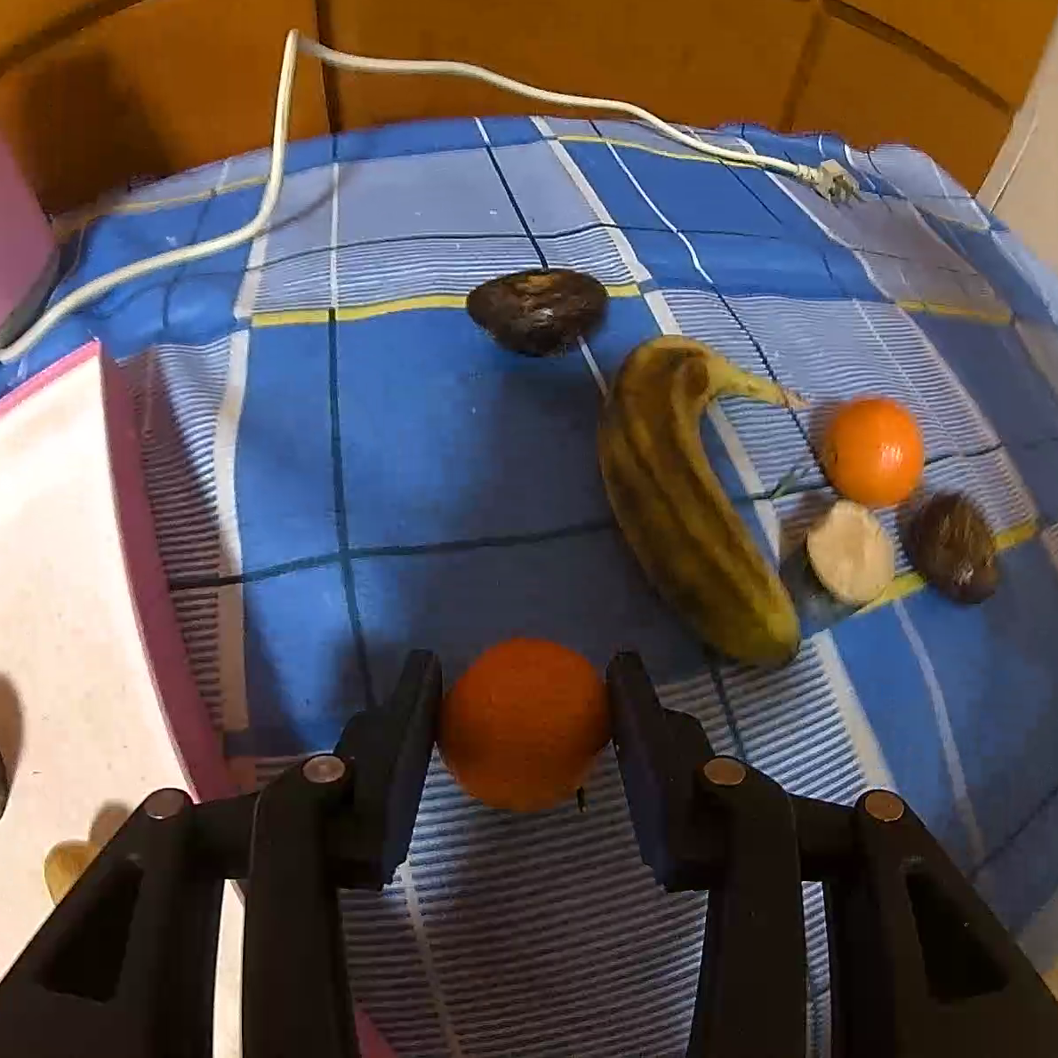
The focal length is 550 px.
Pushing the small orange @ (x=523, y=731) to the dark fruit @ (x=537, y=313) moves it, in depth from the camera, farther
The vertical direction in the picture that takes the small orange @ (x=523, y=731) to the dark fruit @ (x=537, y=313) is up.
